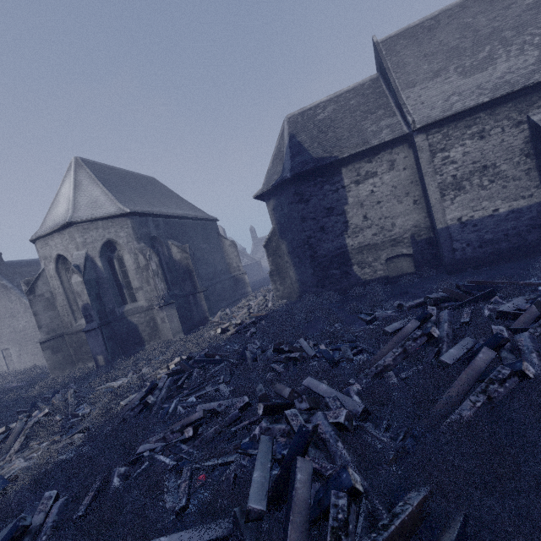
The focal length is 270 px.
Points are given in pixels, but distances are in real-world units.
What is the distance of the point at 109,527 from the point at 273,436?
255 cm

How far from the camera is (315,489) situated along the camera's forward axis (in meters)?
3.19

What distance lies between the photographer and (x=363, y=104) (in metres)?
15.1

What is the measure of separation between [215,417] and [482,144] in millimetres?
14729

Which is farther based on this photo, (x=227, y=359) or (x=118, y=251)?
(x=118, y=251)

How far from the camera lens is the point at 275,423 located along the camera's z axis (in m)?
4.86

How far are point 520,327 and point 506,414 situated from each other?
2.66 m

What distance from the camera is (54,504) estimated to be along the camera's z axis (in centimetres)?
421

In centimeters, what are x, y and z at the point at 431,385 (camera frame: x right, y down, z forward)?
(274, 195, 461)

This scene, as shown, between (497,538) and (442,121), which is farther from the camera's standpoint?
(442,121)

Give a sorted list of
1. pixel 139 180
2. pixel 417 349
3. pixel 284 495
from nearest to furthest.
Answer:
1. pixel 284 495
2. pixel 417 349
3. pixel 139 180

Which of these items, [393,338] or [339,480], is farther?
[393,338]

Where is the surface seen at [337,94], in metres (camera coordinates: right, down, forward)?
(4.15, -10.88, 16.70)

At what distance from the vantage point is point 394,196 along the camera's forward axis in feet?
44.8

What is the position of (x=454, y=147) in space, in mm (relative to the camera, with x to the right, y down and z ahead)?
(8204, -5488, 12070)

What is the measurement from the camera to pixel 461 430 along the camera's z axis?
11.8ft

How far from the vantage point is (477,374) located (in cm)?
439

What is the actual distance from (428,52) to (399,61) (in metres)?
1.32

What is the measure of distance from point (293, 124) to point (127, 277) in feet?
44.5

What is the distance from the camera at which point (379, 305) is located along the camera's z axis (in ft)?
34.7

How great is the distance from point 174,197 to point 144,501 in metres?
21.2

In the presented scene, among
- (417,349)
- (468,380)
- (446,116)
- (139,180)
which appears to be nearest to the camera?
(468,380)

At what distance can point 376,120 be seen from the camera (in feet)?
45.8
